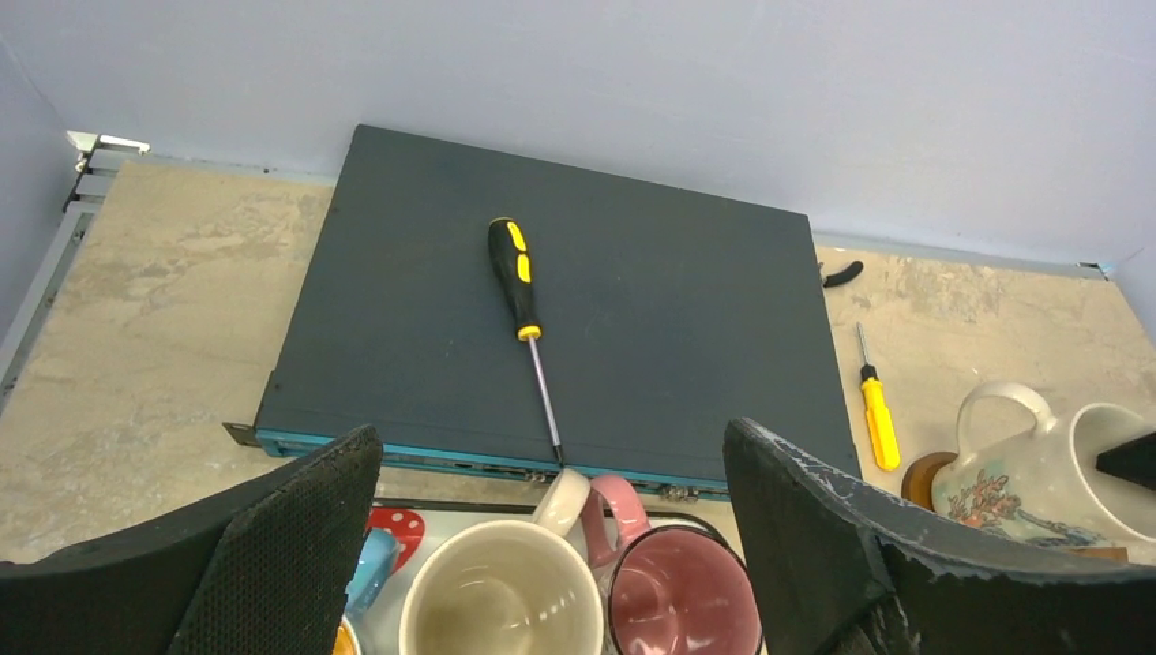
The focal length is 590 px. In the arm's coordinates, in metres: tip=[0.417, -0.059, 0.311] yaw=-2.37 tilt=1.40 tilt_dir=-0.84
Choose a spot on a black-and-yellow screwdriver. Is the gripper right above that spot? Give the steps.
Black-and-yellow screwdriver: at (507, 242)
Spot straight below the gripper: (471, 596)
Gap right in the picture ≈ -0.003 m
Gap up in the picture ≈ 0.245 m
Picture right, in the arm's axes = (cos(yaw), sin(yaw)) = (cos(-2.37), sin(-2.37)) = (-0.717, -0.697)
Picture up, in the arm's axes = (-sin(yaw), cos(yaw)) = (0.697, -0.717)
Move = gap right × picture right + gap up × picture up = -0.003 × (-0.717, -0.697) + 0.245 × (0.697, -0.717) = (0.173, -0.174) m
New position = tip + move = (0.417, -0.059) + (0.173, -0.174) = (0.590, -0.233) m
Distance to move = √(0.173² + (-0.174)²) = 0.245 m
Lined up (within 0.02 m)? 0.245 ≥ 0.02, so no
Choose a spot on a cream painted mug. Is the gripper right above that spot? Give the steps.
Cream painted mug: at (1021, 487)
Spot straight below the gripper: (471, 596)
Gap right in the picture ≈ 0.370 m
Gap up in the picture ≈ 0.071 m
Picture right, in the arm's axes = (cos(yaw), sin(yaw)) = (cos(-2.37), sin(-2.37)) = (-0.717, -0.697)
Picture up, in the arm's axes = (-sin(yaw), cos(yaw)) = (0.697, -0.717)
Move = gap right × picture right + gap up × picture up = 0.370 × (-0.717, -0.697) + 0.071 × (0.697, -0.717) = (-0.216, -0.309) m
New position = tip + move = (0.417, -0.059) + (-0.216, -0.309) = (0.201, -0.368) m
Distance to move = √((-0.216)² + (-0.309)²) = 0.377 m
Lined up (within 0.02 m)? 0.377 ≥ 0.02, so no
